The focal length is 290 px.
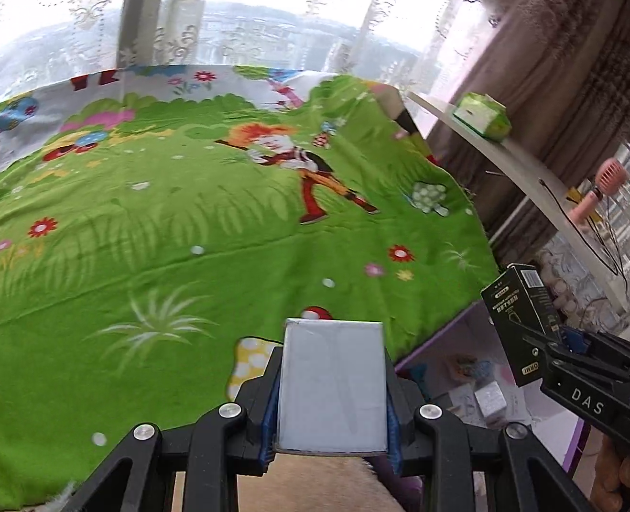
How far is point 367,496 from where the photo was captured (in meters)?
0.127

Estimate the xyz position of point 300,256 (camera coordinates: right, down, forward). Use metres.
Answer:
(-0.013, 0.001, 0.280)

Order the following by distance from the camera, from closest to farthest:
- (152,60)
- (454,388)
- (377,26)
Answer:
(454,388) → (152,60) → (377,26)

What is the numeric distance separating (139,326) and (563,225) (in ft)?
2.056

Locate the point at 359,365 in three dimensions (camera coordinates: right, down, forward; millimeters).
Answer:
(14, 35, 90)

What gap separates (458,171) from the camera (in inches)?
41.21

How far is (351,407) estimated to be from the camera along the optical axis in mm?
82

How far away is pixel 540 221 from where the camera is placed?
3.810 feet

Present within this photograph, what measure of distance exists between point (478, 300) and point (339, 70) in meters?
0.572

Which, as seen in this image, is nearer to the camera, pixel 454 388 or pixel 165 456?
pixel 165 456

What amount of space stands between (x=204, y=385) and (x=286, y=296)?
0.330 ft

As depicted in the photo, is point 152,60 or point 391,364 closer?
point 391,364

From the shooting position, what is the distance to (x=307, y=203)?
342 millimetres

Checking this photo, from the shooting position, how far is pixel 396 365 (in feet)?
0.729

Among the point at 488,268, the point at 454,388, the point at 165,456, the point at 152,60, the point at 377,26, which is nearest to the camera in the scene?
the point at 165,456

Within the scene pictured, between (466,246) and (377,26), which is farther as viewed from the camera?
(377,26)

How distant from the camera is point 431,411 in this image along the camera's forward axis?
72mm

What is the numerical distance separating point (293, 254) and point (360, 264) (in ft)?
0.225

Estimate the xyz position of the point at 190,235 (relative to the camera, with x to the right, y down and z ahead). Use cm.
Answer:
(-11.7, -2.1, 25.9)

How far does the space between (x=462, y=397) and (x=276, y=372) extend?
311mm

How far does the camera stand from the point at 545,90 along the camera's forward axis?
0.738m

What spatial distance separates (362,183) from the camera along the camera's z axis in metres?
0.410

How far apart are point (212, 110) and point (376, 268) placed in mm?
406
